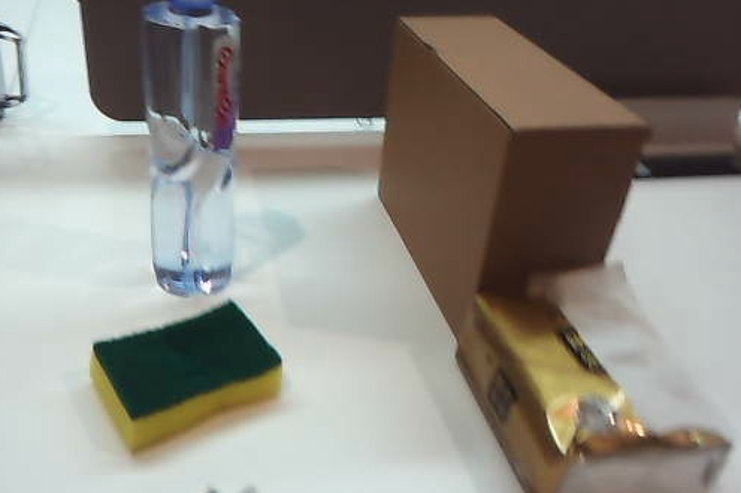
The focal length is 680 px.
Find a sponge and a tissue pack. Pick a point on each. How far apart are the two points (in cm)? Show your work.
Sponge: pixel (163, 378), depth ≈ 41.5 cm
Tissue pack: pixel (577, 442), depth ≈ 36.0 cm
Gap across the image ≈ 23.0 cm
Depth gap = 41.5 - 36.0 = 5.5 cm
Total distance = sqrt(gap across the image^2 + depth gap^2) = sqrt(23.0^2 + 5.5^2) = 23.6 cm
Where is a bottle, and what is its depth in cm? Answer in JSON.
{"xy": [188, 32], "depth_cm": 41.8}
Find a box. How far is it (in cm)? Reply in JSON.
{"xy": [508, 162], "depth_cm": 41.3}
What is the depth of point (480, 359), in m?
0.45
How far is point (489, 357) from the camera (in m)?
0.44
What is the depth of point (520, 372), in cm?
40.6
